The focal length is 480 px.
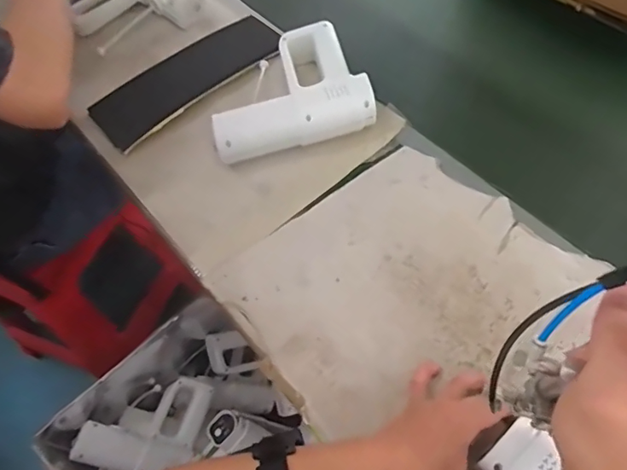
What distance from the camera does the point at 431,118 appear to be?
803 millimetres

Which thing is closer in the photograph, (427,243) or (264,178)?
(427,243)

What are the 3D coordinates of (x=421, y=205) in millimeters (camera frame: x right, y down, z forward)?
(133, -36, 587)

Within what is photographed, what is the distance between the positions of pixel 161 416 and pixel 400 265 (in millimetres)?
621

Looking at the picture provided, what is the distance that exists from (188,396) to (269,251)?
561 millimetres

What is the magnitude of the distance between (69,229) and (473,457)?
2.317 ft

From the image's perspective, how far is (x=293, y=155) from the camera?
64.1cm

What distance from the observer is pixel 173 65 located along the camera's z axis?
74.4 centimetres

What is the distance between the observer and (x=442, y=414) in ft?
1.401

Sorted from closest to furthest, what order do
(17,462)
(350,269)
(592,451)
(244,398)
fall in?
(592,451) < (350,269) < (244,398) < (17,462)

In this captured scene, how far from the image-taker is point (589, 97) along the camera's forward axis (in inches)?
30.43

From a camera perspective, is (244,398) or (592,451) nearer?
(592,451)

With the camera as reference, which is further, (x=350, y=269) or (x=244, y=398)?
(x=244, y=398)

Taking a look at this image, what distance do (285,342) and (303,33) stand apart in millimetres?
439

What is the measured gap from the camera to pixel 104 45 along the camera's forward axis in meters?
0.783

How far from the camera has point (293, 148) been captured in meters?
0.640

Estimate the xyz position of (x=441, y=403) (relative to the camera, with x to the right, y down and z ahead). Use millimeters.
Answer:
(117, 154, 438)

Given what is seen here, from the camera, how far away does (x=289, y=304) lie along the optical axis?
1.735 ft

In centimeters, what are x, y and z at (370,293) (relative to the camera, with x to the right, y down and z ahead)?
(6.3, 6.5, 53.0)

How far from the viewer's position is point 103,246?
1.021 meters

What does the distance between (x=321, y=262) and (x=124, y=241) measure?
0.646m

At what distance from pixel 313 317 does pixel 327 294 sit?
32mm

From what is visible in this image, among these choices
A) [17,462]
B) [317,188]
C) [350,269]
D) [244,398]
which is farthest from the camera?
[17,462]
